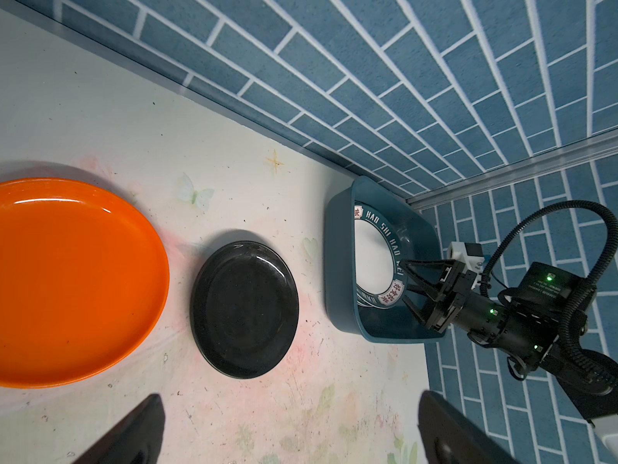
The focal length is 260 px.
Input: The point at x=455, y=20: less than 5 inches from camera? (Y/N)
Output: N
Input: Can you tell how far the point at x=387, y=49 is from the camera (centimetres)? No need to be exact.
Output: About 31 centimetres from the camera.
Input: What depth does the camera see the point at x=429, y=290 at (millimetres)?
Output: 381 millimetres.
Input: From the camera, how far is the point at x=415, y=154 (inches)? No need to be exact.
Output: Close to 21 inches.
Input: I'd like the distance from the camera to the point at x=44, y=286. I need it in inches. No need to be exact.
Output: Roughly 7 inches.
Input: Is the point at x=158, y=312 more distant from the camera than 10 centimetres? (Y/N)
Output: Y
